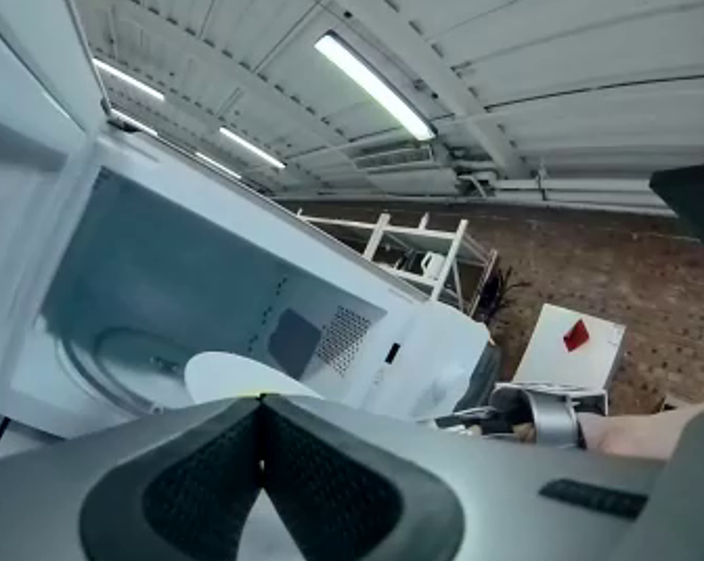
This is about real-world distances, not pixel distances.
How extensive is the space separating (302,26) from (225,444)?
3.118m

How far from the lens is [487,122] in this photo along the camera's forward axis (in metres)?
2.654

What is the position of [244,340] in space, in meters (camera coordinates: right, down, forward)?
(-0.171, 0.101, 0.493)

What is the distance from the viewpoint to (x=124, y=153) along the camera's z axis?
0.491 feet

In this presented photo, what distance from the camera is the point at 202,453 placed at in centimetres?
7.0

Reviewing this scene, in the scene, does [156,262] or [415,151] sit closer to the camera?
[156,262]

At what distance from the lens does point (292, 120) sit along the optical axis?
3.789 m

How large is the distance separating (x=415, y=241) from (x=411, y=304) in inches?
118.25

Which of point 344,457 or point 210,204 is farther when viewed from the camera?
point 210,204

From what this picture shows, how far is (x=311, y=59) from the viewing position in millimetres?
2680

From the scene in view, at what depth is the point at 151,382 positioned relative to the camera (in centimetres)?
26.0

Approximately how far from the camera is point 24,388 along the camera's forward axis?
0.145m

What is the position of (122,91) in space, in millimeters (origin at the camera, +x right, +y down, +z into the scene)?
(-3206, -2814, 3297)

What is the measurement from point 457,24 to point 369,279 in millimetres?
2419

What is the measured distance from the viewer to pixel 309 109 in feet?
11.979

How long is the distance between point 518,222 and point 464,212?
67.3 centimetres

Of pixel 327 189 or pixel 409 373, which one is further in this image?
pixel 327 189

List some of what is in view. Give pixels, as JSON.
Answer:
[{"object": "plate", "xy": [242, 377]}]
